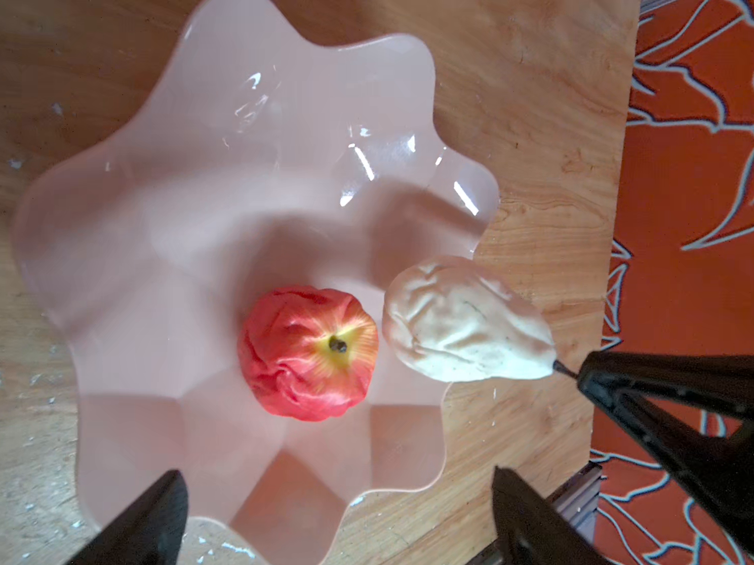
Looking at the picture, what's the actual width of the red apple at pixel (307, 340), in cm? 6.9cm
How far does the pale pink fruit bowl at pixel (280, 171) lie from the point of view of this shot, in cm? 19.2cm
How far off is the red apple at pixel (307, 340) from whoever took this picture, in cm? 15.6cm
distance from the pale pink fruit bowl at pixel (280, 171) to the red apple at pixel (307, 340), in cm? 9.3cm
